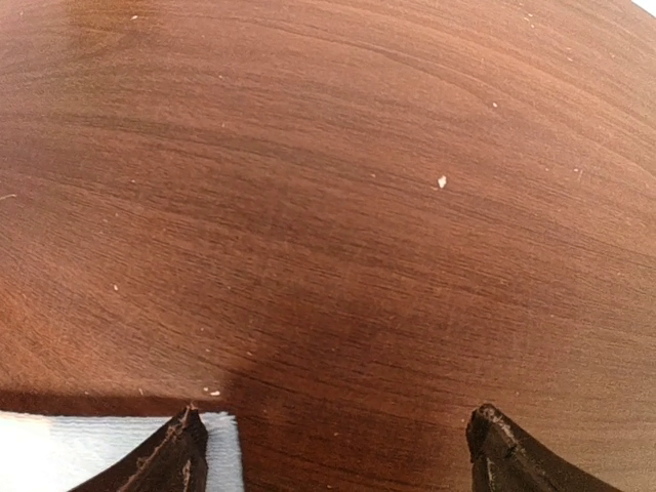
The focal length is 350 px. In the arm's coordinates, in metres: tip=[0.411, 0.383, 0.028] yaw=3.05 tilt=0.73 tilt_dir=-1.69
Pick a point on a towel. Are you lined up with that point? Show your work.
Towel: at (65, 443)
Spot straight below the gripper: (337, 421)
Offset right in the picture ≈ -0.108 m
Offset up in the picture ≈ -0.021 m
Picture right, in the arm's axes = (cos(yaw), sin(yaw)) = (cos(3.05), sin(3.05)) = (-0.996, 0.091)
Picture up, in the arm's axes = (-sin(yaw), cos(yaw)) = (-0.091, -0.996)
Move = offset right · picture right + offset up · picture up = -0.108 · (-0.996, 0.091) + (-0.021) · (-0.091, -0.996) = (0.109, 0.011) m
Goal = tip + move = (0.411, 0.383) + (0.109, 0.011) = (0.520, 0.394) m
Distance to move = √(0.109² + 0.011²) = 0.110 m
Lined up (within 0.02 m)? 0.110 ≥ 0.02, so no
